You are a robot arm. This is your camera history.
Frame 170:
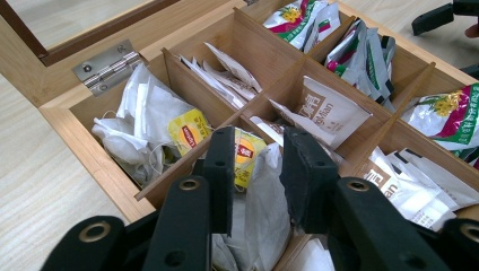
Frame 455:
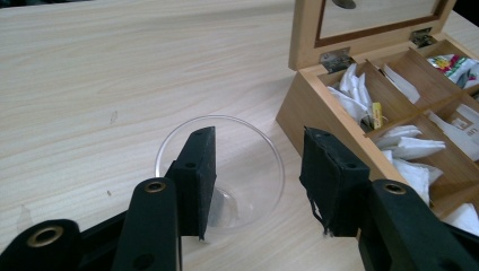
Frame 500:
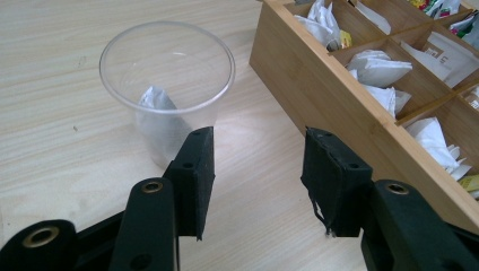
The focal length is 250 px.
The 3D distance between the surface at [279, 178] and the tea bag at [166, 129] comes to 4.3 inches.
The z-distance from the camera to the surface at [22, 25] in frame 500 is 10.4 inches.
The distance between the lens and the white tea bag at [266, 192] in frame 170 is 4.2 inches.
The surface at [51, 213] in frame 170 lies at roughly 7.0 inches from the camera.
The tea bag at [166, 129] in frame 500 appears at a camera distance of 5.5 inches.
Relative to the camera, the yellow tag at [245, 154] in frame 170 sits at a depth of 5.2 inches.
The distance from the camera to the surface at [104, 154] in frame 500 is 7.8 inches.
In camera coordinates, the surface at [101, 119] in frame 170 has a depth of 6.0 inches.
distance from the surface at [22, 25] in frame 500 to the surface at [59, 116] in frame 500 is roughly 5.5 inches
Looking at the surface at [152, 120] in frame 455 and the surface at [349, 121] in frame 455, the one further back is the surface at [152, 120] in frame 455.
